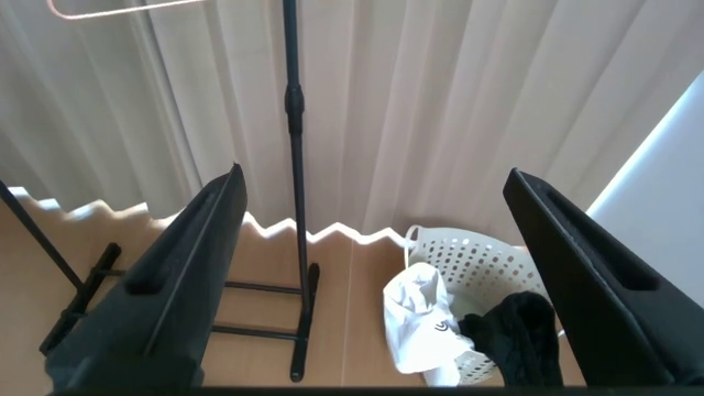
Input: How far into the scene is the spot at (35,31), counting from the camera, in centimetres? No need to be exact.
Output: About 93 cm
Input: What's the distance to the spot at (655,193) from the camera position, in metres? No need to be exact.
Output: About 1.03 m
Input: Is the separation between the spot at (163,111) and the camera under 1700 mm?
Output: Yes
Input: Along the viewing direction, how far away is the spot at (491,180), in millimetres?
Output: About 1228 mm
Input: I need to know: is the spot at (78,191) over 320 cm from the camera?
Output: No
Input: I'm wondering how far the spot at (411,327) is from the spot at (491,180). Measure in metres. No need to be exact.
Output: About 0.61 m
